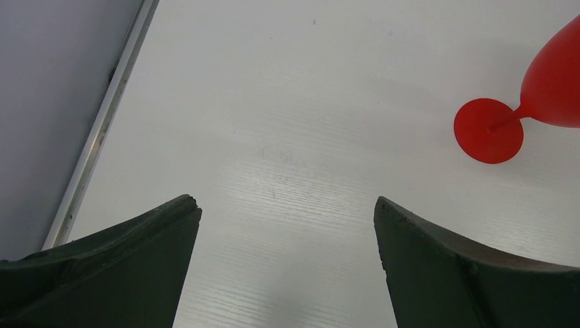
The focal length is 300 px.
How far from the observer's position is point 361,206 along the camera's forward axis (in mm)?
306

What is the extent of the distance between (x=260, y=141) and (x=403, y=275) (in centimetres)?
23.9

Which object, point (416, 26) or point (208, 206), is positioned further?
point (416, 26)

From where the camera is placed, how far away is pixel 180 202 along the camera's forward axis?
0.13 metres

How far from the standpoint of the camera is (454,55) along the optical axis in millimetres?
341

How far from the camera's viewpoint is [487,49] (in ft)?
1.12

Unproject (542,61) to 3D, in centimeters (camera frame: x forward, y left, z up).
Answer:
(20.6, -17.4, 7.5)

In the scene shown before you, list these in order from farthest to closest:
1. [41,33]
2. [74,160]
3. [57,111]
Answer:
[74,160] → [57,111] → [41,33]

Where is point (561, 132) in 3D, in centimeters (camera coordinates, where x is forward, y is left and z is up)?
(31.9, -29.1, 3.7)

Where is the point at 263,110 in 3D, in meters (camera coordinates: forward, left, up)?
(0.331, 0.034, 0.064)

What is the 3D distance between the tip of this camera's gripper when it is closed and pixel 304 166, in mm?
169

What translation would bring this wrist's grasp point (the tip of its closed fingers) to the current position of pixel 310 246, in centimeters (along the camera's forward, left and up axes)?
(14.9, -2.2, -6.3)

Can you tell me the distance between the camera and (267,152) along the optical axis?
32.1 centimetres

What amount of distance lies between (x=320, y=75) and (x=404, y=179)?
0.15 m

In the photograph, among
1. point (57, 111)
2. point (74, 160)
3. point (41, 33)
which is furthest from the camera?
point (74, 160)

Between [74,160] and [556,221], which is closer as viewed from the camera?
[556,221]

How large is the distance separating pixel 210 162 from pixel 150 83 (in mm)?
122

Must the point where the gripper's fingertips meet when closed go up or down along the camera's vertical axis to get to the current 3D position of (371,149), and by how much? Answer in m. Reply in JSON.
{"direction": "up", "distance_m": 0.035}

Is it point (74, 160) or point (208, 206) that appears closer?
point (208, 206)

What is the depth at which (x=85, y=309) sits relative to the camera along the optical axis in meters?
0.07

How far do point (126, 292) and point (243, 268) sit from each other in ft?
0.71

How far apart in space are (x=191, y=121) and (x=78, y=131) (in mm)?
148

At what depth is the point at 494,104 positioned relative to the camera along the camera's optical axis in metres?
0.33

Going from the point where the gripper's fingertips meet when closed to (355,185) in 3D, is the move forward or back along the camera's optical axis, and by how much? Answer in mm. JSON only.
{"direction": "forward", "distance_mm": 162}

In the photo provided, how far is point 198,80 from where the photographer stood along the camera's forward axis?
13.43 inches

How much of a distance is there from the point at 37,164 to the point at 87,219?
0.08m

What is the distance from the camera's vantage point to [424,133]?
1.056ft
